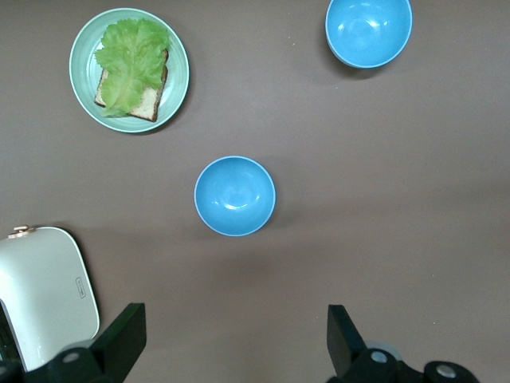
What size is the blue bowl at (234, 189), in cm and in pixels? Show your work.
Real size ≈ 13.7 cm
Opposite edges: (194, 195), (275, 195)
Size in pixels = 275 - 194 = 81 px
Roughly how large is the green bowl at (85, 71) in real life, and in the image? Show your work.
Real size ≈ 20.5 cm
Opposite edges: (84, 25), (173, 114)
Size in pixels = sqrt((173 - 84)^2 + (114 - 25)^2) = 126 px
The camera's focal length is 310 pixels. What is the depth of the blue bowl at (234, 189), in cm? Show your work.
Depth = focal length * real size / size in pixels = 310 * 13.7 / 81 = 52.4 cm
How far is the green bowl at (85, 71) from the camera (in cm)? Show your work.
Depth = focal length * real size / size in pixels = 310 * 20.5 / 126 = 50.4 cm
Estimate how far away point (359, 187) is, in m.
0.566
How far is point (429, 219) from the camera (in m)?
0.573
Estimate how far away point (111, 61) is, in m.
0.508
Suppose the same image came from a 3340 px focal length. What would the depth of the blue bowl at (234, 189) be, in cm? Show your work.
Depth = focal length * real size / size in pixels = 3340 * 13.7 / 81 = 564.9 cm
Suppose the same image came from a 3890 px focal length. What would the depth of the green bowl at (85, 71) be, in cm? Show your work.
Depth = focal length * real size / size in pixels = 3890 * 20.5 / 126 = 632.9 cm
